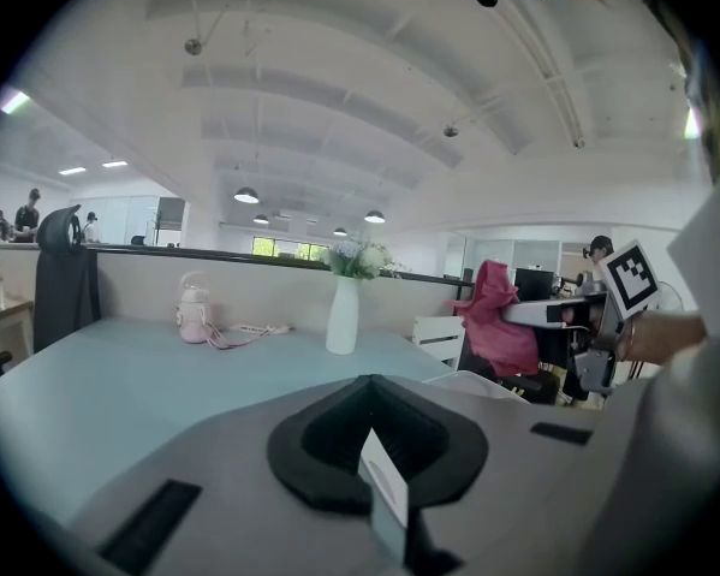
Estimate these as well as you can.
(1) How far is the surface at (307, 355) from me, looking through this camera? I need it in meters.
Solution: 0.493 m
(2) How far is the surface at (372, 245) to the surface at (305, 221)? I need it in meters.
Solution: 5.589 m
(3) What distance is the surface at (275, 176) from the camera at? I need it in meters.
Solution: 3.800 m
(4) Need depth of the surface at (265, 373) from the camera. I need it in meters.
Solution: 0.375 m
